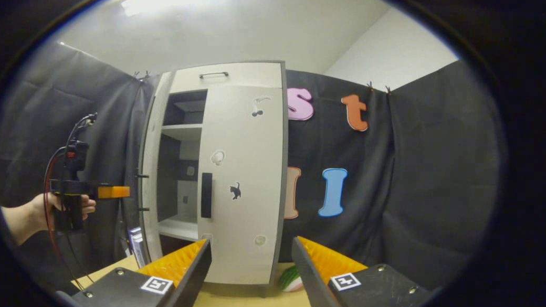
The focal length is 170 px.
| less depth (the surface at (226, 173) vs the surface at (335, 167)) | the surface at (226, 173) |
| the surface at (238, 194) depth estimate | 47.8 centimetres |
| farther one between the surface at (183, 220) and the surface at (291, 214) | the surface at (291, 214) |
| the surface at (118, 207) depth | 62.2 centimetres |
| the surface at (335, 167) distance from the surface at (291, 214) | 40.1 centimetres |
